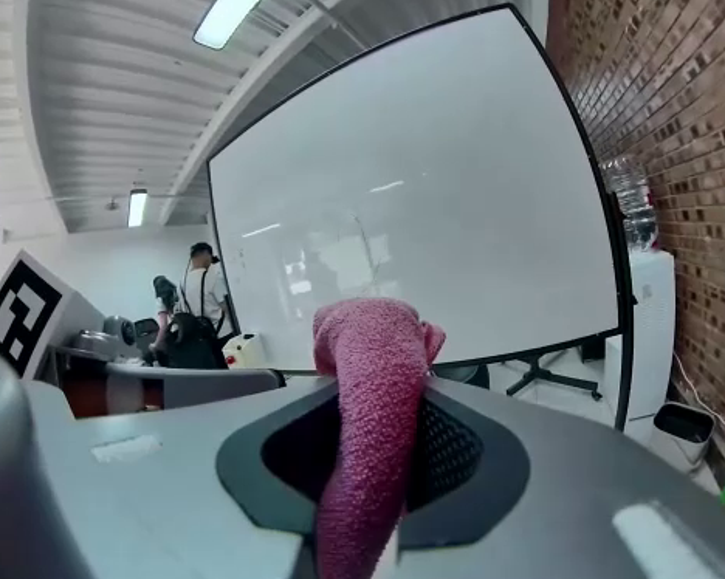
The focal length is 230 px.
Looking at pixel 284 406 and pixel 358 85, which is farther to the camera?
pixel 358 85

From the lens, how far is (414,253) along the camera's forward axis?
560 millimetres

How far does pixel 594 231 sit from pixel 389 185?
1.615ft

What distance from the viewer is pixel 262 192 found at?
0.708 metres

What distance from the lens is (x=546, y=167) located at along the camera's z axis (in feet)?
1.239

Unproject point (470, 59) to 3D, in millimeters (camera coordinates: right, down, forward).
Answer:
(247, -538, 368)

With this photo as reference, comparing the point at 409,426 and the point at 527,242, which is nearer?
the point at 409,426

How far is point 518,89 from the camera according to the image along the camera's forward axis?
34.8 cm

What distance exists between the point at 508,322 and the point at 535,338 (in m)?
0.078

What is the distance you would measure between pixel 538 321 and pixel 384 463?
574 mm

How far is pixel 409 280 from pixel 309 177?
15.99 inches

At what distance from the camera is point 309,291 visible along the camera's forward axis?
0.715m

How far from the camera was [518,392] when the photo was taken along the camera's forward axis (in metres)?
1.219

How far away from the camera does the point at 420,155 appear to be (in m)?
0.483

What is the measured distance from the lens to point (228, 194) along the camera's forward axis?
2.539ft

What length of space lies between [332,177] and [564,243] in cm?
60.0

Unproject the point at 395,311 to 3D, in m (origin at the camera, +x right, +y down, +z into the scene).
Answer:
(0.014, 0.010, 0.099)

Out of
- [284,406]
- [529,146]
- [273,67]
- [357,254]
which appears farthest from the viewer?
[273,67]

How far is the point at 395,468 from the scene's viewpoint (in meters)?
0.077

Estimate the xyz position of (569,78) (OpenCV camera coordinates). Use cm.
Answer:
(141.3, -142.6, 87.6)

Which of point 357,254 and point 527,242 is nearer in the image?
point 527,242

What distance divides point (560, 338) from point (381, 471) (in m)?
0.606

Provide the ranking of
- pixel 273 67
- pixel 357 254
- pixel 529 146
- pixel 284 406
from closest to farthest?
1. pixel 284 406
2. pixel 529 146
3. pixel 357 254
4. pixel 273 67
